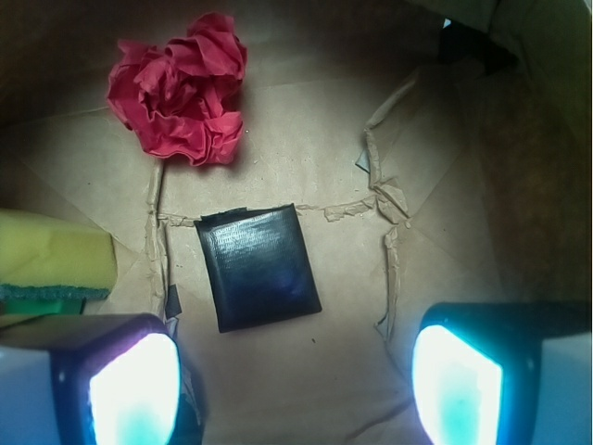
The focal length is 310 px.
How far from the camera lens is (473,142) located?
0.467 ft

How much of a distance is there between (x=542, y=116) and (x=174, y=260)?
163 mm

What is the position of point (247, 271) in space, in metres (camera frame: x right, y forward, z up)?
(-0.013, 0.120, -0.017)

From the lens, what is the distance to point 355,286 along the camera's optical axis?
140 mm

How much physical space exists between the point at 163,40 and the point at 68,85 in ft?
0.173

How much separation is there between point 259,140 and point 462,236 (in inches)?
4.20

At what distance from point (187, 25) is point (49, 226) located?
0.335 feet

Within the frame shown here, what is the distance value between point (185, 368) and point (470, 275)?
138 mm

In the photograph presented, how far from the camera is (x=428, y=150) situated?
0.144 m

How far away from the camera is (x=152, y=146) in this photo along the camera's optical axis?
0.125 meters

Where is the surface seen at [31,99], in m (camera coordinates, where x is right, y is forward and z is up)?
(-0.122, 0.137, 0.062)

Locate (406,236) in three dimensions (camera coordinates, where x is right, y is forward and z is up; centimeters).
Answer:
(5.8, 14.2, -0.5)

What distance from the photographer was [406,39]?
0.142 meters

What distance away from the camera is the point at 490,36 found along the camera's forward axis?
94mm

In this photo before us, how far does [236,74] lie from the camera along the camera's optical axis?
4.39 inches

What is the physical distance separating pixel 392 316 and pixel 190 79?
5.16 inches

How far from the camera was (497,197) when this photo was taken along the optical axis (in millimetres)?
140

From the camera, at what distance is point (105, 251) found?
0.434 ft
